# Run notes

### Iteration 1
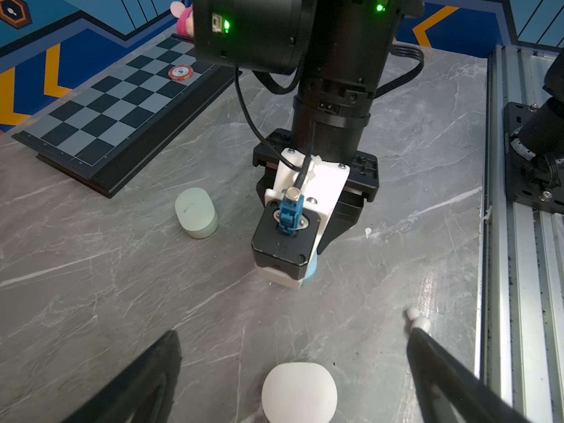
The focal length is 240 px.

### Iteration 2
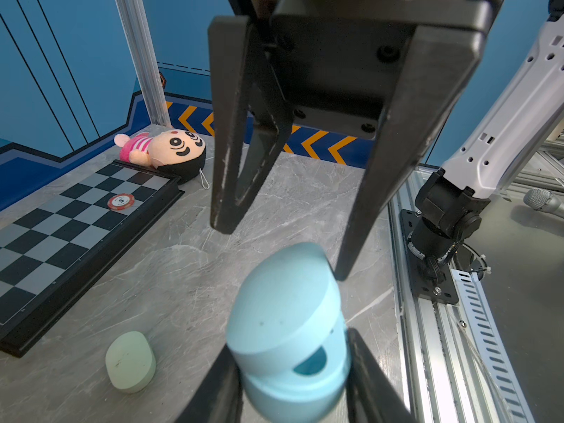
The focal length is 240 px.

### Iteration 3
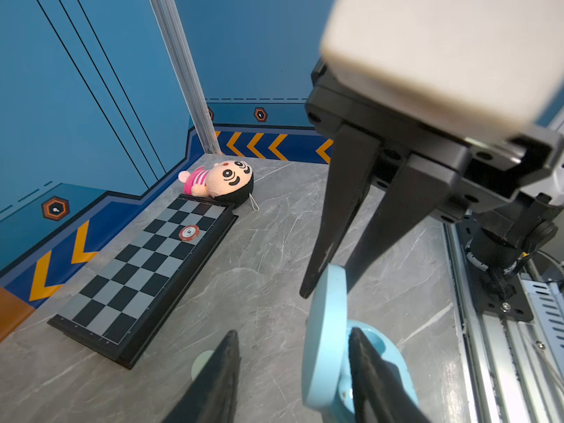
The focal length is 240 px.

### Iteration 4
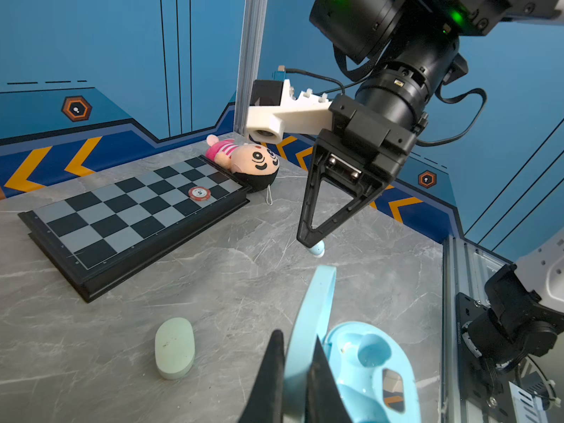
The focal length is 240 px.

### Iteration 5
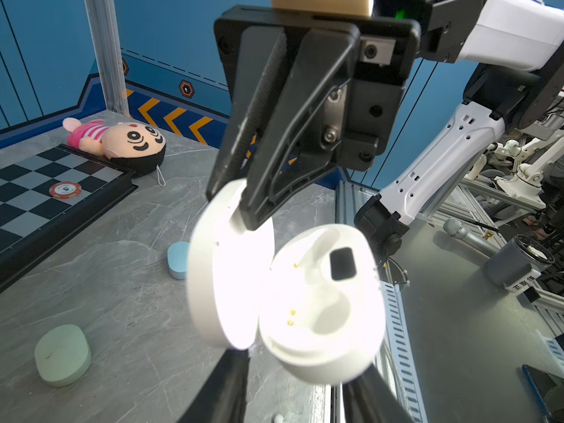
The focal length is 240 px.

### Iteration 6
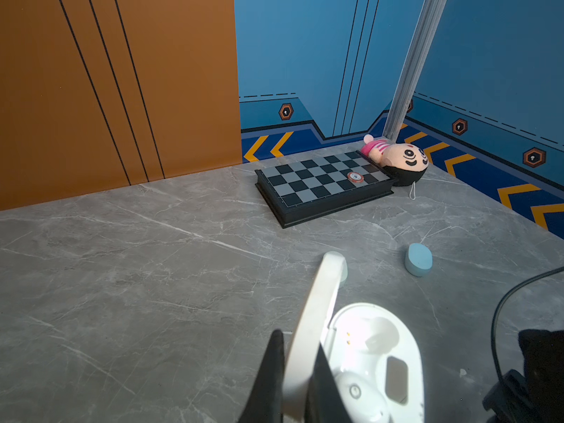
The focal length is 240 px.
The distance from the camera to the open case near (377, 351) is 0.101 m.
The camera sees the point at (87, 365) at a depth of 0.294 m.
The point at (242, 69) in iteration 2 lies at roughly 0.090 m from the camera.
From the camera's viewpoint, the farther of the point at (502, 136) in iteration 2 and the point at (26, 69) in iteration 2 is the point at (26, 69) in iteration 2.
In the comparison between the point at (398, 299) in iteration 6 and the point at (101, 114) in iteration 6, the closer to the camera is the point at (398, 299) in iteration 6.
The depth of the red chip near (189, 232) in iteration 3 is 0.493 m.
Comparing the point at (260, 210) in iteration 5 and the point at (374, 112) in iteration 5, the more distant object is the point at (374, 112) in iteration 5.
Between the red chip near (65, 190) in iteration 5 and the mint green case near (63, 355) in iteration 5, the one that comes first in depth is the mint green case.
